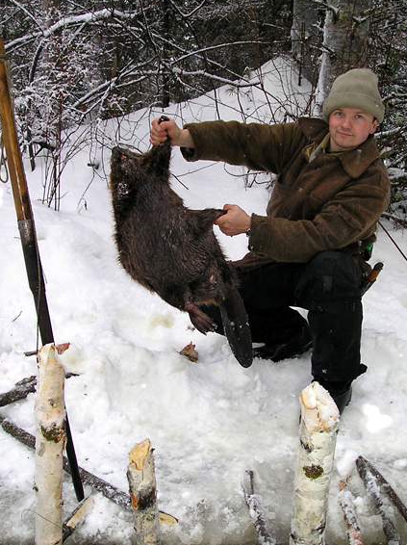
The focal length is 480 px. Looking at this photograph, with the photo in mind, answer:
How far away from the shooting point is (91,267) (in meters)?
3.24

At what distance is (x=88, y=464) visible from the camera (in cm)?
205

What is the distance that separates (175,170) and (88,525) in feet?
12.3

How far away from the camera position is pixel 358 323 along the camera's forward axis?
7.47 feet

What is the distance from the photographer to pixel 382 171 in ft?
7.45

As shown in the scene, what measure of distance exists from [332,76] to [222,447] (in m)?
2.91

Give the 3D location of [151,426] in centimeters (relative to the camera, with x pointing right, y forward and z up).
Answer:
(-24, 226, -71)

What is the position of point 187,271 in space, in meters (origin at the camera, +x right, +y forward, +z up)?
(-0.07, 2.14, 0.01)

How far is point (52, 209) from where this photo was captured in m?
3.79

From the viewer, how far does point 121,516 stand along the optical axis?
5.97 feet

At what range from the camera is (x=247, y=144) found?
103 inches

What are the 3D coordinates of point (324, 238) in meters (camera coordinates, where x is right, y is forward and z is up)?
(0.56, 2.18, 0.16)

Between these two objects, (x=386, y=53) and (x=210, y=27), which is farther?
(x=210, y=27)

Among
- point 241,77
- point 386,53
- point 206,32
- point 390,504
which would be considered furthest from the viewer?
point 206,32

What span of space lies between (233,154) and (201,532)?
180cm

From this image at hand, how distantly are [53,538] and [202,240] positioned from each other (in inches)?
48.5

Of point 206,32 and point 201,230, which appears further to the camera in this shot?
point 206,32

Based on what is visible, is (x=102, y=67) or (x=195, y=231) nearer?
(x=195, y=231)

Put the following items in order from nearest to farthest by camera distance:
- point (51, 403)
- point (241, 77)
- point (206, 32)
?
1. point (51, 403)
2. point (241, 77)
3. point (206, 32)

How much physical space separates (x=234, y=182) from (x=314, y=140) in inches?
90.6

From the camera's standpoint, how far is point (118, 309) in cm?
303

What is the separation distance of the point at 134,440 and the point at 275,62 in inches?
208

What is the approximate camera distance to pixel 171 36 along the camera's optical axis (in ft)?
19.7
